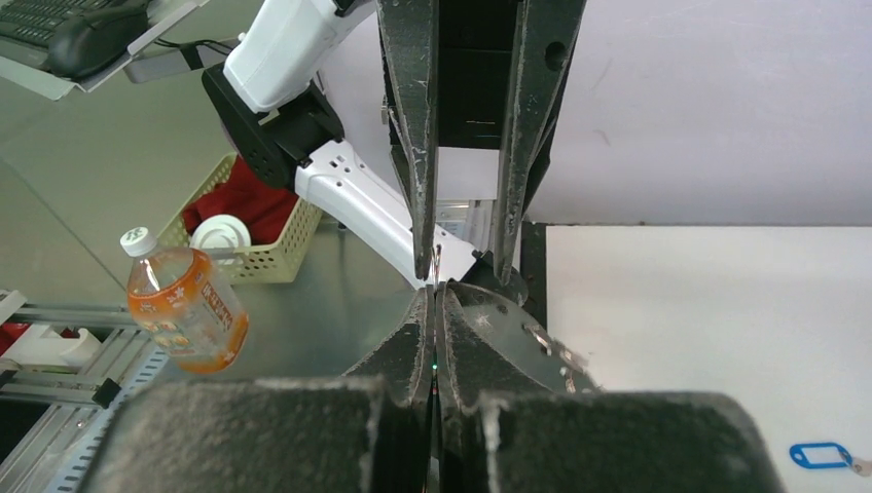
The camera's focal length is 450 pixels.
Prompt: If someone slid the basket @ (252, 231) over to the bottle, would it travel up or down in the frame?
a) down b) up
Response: a

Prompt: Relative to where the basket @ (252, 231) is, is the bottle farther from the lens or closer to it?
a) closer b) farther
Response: a

